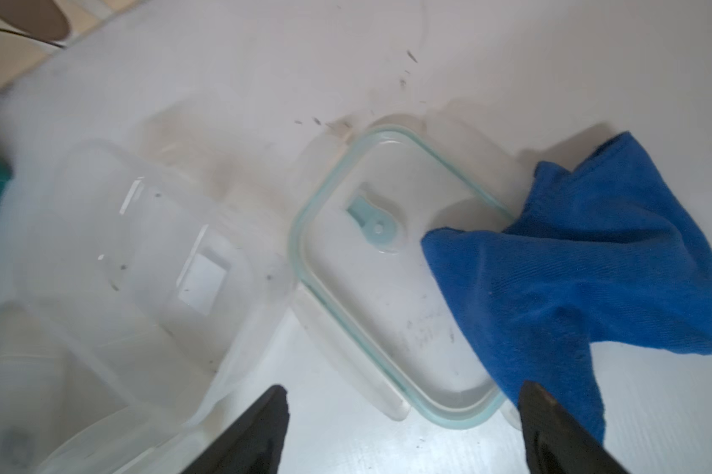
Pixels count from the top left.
On which side, left or right, of the fingers is the blue cloth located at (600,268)?
(1) left
(2) right

(2)

